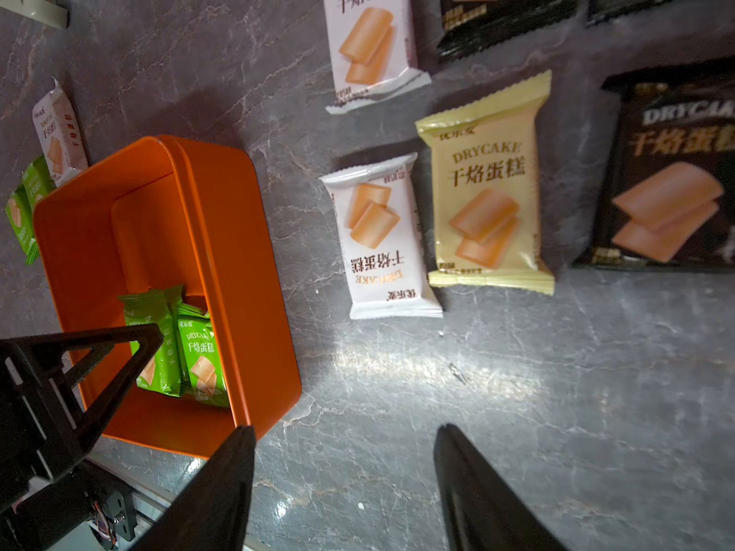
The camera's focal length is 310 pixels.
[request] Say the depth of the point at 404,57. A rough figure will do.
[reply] 14 centimeters.
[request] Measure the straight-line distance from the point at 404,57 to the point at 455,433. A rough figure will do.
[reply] 15 centimeters.
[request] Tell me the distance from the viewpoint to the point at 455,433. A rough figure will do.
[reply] 9 centimeters.
